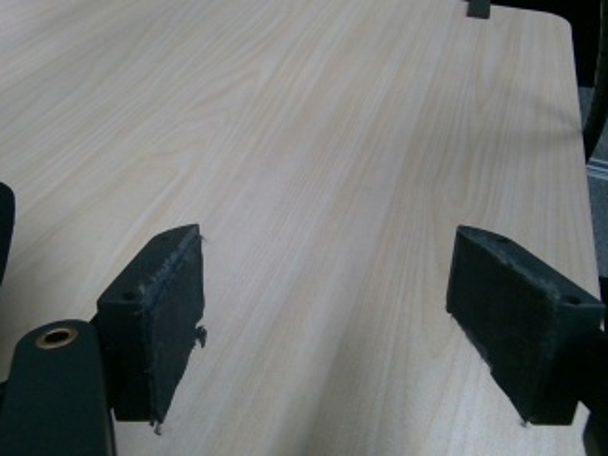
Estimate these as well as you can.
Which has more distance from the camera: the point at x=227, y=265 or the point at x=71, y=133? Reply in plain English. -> The point at x=71, y=133, by depth.
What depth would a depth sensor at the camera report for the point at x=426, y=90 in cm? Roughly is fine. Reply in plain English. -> 32 centimetres.
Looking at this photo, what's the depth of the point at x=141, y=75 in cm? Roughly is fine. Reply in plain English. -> Estimated at 32 centimetres.
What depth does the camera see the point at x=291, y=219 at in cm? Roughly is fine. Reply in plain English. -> The point at x=291, y=219 sits about 23 centimetres away.
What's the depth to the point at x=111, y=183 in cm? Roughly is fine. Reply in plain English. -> 24 centimetres.
